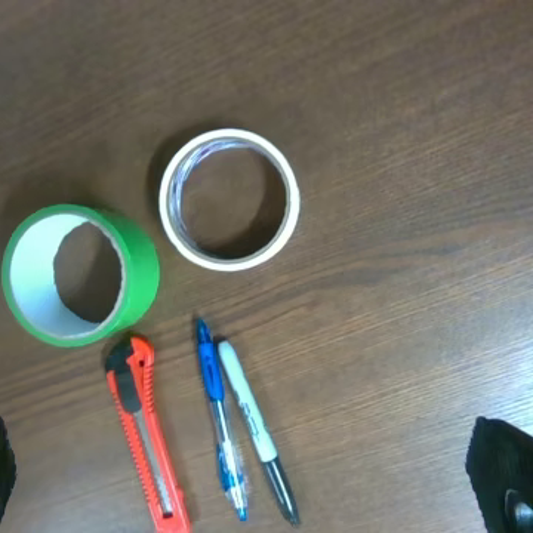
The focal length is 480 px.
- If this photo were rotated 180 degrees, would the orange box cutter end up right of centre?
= yes
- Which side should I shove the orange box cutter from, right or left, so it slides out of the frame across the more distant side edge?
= left
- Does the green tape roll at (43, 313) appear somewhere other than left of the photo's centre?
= no
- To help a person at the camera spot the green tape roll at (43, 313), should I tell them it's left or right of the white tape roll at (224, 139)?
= left
